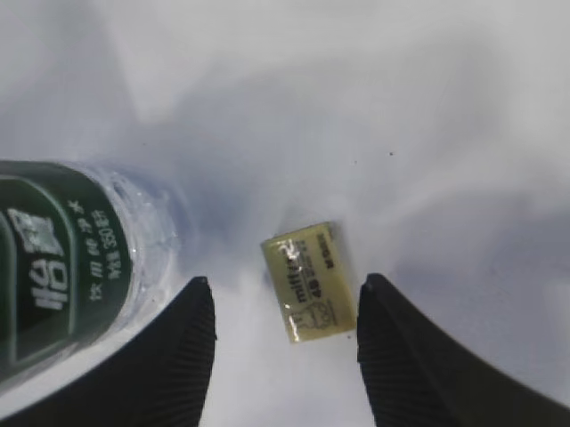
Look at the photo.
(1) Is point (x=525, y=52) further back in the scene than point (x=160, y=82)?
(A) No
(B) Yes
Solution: A
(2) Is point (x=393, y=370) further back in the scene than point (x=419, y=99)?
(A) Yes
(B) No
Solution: B
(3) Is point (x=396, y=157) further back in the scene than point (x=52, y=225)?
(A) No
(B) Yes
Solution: B
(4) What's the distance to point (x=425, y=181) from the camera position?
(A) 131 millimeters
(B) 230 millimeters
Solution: A
